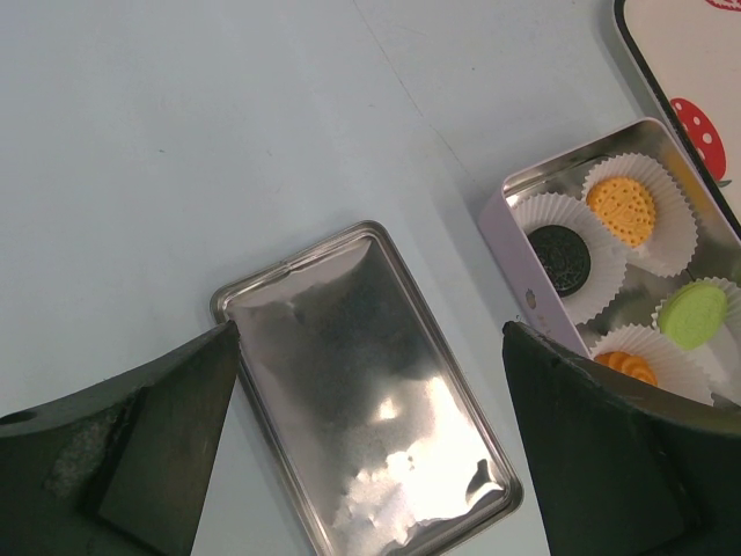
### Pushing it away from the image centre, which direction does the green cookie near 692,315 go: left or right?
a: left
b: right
b: right

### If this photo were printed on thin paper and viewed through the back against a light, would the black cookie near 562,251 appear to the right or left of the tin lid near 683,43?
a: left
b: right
b: right

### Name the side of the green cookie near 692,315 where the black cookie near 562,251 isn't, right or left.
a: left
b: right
b: right

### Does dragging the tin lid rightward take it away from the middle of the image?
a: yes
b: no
a: yes

